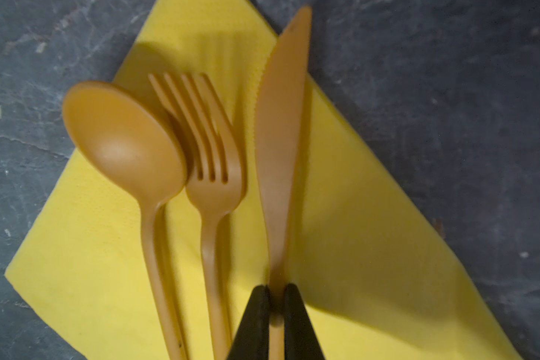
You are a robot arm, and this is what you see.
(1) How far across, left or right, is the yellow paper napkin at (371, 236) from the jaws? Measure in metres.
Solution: Right 0.032 m
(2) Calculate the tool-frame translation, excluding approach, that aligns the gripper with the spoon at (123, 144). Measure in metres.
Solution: Left 0.048 m and up 0.056 m
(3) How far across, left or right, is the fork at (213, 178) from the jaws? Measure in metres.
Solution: Left 0.020 m
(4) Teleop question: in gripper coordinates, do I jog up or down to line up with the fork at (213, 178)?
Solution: Up
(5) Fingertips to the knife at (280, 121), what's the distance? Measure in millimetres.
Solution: 65 mm
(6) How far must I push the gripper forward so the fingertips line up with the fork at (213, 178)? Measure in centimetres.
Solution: 1.2 cm
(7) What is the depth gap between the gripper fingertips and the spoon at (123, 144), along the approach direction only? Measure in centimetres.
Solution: 1.2 cm
